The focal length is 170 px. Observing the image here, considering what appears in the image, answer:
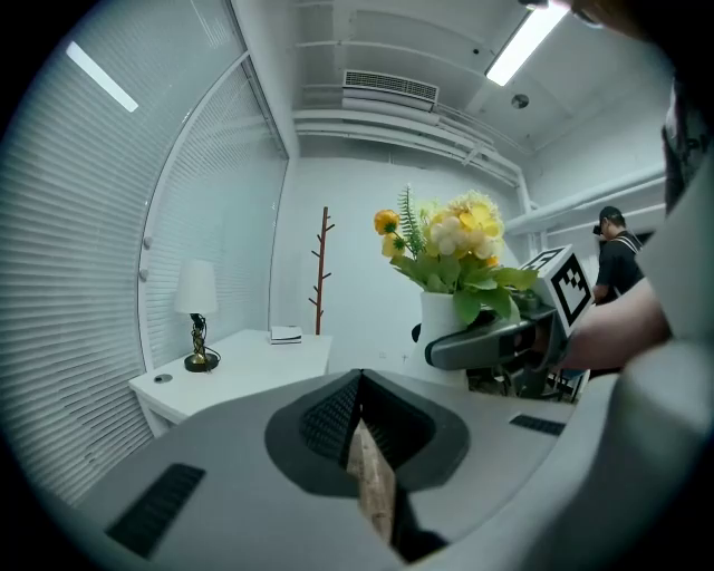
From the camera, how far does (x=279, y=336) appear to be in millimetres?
797

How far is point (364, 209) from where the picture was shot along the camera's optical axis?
1713 mm

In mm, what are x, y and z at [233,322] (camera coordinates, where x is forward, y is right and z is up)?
(890, -760, -229)

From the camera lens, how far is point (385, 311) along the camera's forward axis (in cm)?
171.3

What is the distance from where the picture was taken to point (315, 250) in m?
1.66

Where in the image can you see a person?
(615, 258)

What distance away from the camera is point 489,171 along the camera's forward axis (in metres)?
1.59

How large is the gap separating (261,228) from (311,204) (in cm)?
69.8

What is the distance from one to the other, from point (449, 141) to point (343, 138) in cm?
128.4

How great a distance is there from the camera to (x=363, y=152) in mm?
1736

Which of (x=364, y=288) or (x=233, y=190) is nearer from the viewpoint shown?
(x=233, y=190)

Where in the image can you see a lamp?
(199, 315)

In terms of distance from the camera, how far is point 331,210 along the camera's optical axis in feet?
5.54

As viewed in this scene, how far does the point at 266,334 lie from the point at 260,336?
5.0cm

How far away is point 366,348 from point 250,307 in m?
1.17

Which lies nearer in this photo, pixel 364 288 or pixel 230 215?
pixel 230 215

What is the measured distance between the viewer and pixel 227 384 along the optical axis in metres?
0.40

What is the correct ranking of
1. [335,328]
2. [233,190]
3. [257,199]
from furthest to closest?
1. [335,328]
2. [257,199]
3. [233,190]

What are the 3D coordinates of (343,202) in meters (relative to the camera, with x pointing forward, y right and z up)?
(1.699, -0.153, 0.898)
